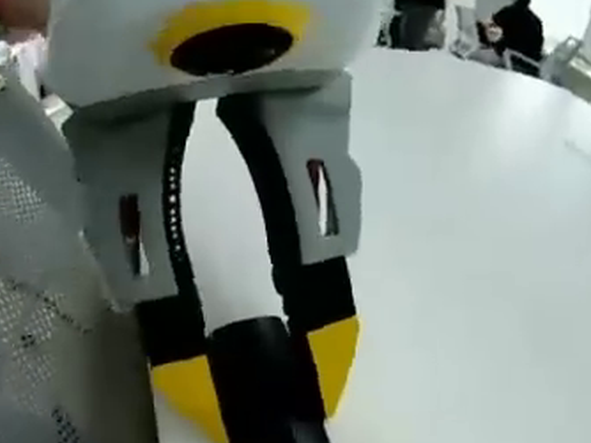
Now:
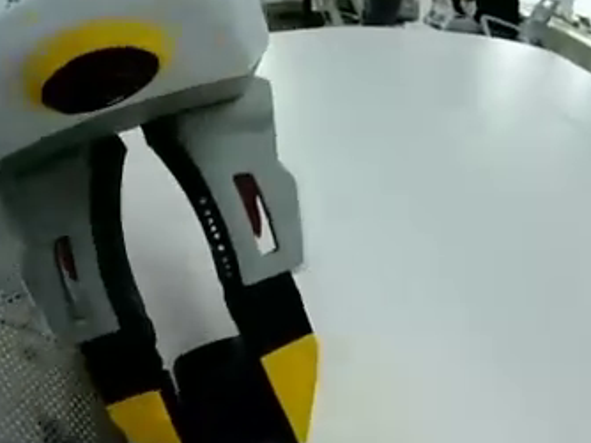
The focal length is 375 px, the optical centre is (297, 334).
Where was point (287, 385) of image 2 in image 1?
[326, 362]
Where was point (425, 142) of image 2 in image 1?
[449, 163]
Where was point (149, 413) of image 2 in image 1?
[192, 377]
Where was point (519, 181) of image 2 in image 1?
[533, 207]
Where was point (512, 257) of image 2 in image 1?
[525, 273]
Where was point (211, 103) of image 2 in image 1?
[292, 89]
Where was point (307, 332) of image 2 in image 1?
[351, 314]
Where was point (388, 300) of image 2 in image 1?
[414, 298]
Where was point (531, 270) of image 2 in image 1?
[542, 286]
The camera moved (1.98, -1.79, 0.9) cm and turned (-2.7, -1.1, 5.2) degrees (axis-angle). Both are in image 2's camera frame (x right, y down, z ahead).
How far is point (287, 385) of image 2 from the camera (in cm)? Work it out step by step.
Match in image 1: (326, 362)
Lens distortion: small
Corrected for the turn = (326, 362) rotated by (2.7, 1.1, -5.2) degrees = (335, 341)
Parallax in x = 335 − 287 = 48 px
Pixels from centre = 335 − 297 = 38 px
Depth = (focal length × move right − pixels from centre × move ahead) / parallax = (375 × 1.98 − 38 × 0.9) / 48 = (742.5 − 34.2) / 48 = 708.3 / 48 = 14.8 cm
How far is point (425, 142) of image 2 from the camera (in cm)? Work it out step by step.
Match in image 1: (449, 163)
Lens distortion: too large to triangulate
Depth ≈ 28.9 cm
